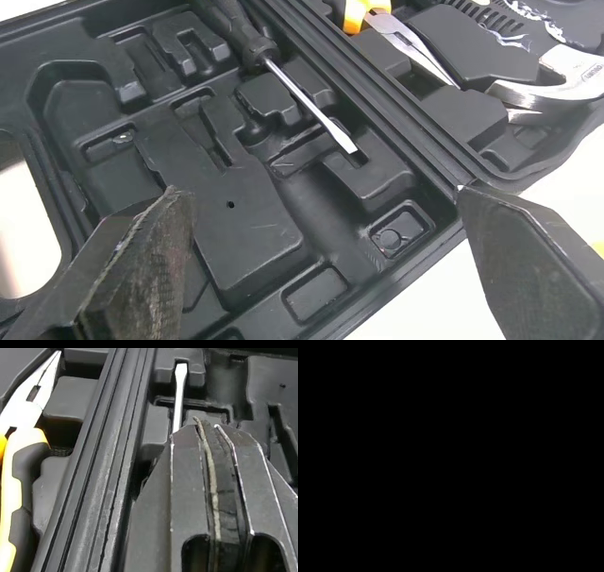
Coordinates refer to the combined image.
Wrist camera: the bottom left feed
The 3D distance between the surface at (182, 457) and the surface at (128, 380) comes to 5 in.
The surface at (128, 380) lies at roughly 7 in from the camera.
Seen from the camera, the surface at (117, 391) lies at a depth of 7 in.
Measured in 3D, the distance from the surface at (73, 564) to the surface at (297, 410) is 5 in.
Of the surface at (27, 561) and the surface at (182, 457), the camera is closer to the surface at (182, 457).
